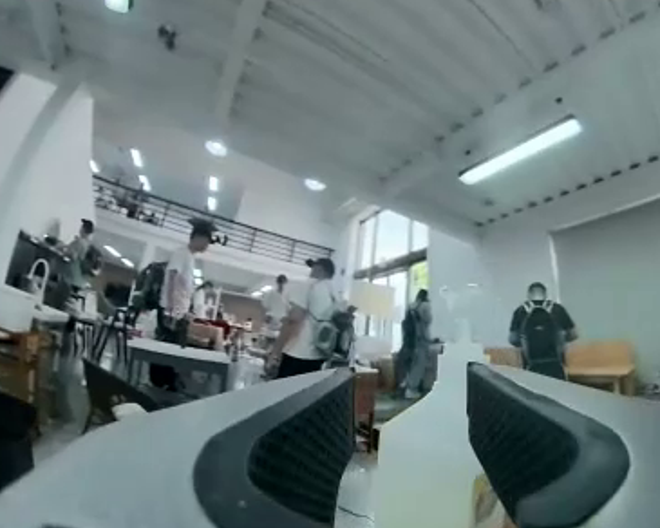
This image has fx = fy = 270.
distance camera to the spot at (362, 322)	5.38 m
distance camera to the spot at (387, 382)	4.25 m
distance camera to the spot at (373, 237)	5.77 m
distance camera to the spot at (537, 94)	1.47 m
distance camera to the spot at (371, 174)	3.25 m
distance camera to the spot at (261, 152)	2.78 m
